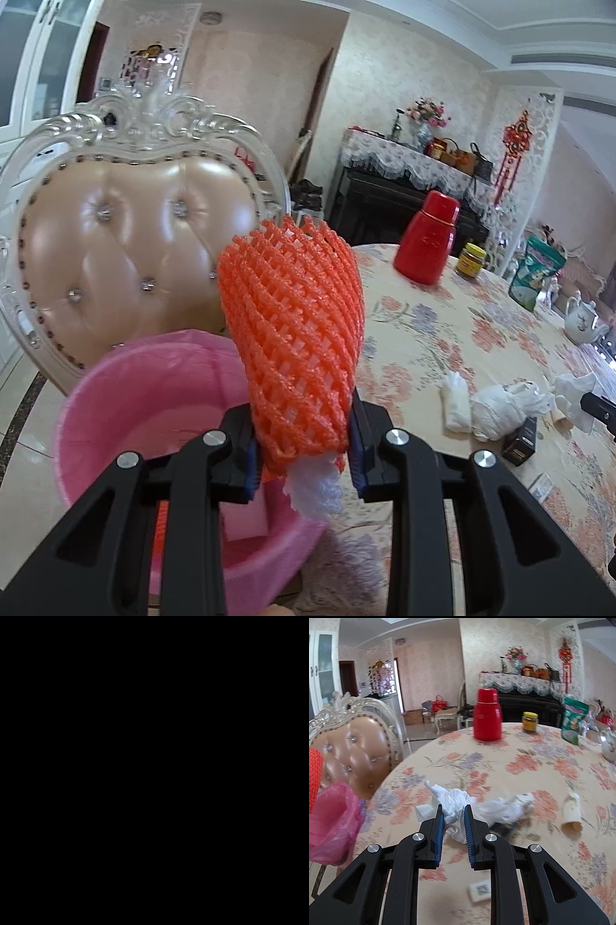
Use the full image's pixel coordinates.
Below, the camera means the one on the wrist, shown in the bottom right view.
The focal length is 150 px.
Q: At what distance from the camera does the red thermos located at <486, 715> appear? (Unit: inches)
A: About 23 inches
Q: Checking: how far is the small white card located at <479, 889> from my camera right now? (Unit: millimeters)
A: About 166 millimeters
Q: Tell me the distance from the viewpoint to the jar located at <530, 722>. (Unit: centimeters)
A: About 70 centimeters
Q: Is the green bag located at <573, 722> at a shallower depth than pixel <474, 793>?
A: No
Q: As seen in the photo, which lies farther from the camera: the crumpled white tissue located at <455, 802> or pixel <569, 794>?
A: Pixel <569, 794>
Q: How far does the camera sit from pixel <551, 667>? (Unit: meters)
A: About 1.83 meters
